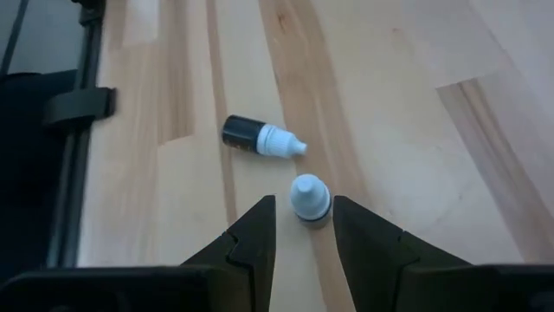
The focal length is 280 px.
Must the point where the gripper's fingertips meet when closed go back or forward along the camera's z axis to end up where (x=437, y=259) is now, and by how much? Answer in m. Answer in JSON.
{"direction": "back", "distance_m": 0.049}

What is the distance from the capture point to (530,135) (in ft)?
0.462

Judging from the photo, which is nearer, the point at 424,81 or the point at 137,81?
the point at 424,81

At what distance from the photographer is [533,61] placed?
0.507 feet

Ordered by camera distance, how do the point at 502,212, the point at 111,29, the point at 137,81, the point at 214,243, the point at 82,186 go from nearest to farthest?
the point at 214,243
the point at 502,212
the point at 82,186
the point at 137,81
the point at 111,29

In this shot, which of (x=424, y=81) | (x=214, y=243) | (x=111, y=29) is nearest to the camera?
(x=214, y=243)

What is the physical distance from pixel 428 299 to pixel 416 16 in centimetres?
18.9

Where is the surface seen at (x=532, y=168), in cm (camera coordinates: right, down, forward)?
(12.4, 0.5, 13.5)

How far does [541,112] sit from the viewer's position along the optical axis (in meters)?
0.144

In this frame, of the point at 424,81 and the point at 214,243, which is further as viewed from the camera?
the point at 424,81

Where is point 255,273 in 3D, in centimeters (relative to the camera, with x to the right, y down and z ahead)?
(-0.5, 2.6, 6.5)

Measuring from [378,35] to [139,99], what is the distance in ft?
0.578

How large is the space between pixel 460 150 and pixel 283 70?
0.116 meters

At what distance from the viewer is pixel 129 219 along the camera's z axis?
0.175m

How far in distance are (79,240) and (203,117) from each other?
0.365 feet

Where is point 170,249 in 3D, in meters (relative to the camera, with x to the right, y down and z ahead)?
(-0.062, 0.052, 0.161)

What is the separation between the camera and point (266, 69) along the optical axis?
0.194 m

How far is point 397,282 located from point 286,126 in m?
0.125

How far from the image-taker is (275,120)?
17.7cm

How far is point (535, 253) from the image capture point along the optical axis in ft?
0.402

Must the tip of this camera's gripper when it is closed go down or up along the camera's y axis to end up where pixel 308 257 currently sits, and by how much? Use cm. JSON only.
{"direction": "down", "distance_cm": 3.2}

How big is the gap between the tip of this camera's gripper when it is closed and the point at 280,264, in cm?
5.2

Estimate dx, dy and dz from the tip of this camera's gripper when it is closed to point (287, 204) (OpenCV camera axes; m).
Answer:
(-0.005, 0.007, 0.047)

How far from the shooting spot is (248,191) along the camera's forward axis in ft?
0.538

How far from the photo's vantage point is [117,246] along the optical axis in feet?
0.557

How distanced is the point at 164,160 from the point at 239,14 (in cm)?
12.9

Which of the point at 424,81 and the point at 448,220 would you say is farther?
the point at 424,81
